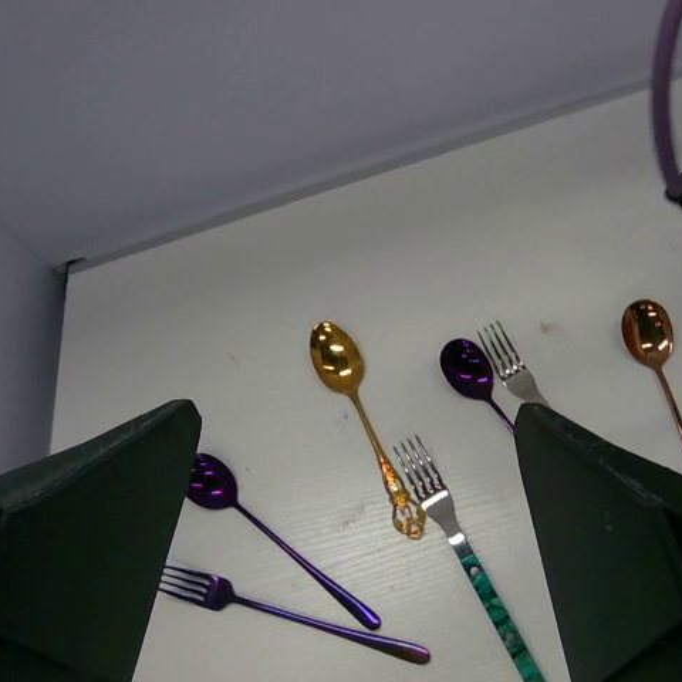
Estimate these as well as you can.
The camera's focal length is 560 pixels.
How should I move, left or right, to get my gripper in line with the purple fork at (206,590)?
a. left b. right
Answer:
a
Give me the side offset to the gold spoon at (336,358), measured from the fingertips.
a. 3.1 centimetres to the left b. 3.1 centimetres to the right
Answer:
a
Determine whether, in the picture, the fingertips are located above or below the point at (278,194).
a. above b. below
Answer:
b
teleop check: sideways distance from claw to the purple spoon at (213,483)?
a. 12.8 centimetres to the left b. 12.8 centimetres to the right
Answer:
a
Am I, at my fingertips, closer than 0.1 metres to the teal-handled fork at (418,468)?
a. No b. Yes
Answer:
a
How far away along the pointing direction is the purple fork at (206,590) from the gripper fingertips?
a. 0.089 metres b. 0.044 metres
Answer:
b
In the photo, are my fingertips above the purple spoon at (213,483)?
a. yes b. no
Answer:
a
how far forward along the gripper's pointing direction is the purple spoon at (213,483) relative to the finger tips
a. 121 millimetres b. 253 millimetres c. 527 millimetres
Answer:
a
